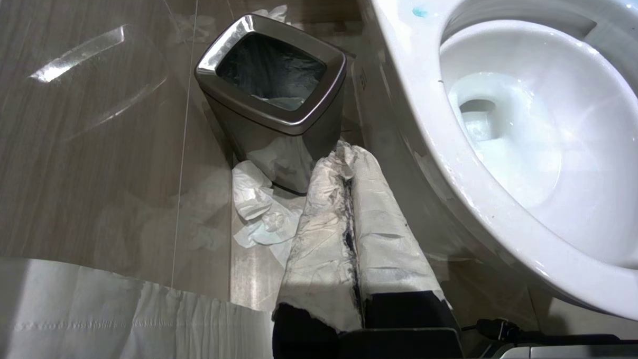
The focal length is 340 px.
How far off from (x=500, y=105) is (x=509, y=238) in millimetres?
356

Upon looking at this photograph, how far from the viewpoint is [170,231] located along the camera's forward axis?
45.1 cm

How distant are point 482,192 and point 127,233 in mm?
357

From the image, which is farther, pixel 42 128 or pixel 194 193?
pixel 194 193

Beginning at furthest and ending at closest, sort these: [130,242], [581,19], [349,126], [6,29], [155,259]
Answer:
[349,126] > [581,19] > [155,259] > [130,242] > [6,29]

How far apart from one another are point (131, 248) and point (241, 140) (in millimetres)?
351

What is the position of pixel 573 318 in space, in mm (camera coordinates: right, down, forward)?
(483, 263, 654)

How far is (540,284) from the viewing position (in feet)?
1.04

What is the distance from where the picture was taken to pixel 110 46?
0.35 metres

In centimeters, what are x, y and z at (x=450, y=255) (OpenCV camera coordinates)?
(26.7, 15.5, 70.0)

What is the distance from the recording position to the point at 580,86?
511 millimetres

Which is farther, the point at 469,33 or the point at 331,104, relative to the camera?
the point at 331,104

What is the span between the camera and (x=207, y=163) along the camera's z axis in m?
0.64

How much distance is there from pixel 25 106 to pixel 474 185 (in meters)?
0.37

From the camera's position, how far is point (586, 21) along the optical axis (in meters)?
0.48

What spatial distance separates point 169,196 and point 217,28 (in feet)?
1.58

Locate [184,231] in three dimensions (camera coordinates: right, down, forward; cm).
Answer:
(-19.7, 7.7, 50.0)

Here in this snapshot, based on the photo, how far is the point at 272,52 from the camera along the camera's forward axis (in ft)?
2.03

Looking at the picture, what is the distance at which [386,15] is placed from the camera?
0.43 m

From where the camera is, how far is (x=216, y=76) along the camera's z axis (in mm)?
554

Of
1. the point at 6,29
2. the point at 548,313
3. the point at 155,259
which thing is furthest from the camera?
the point at 548,313

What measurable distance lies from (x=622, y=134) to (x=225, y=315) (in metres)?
0.56

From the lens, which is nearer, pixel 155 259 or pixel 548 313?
pixel 155 259
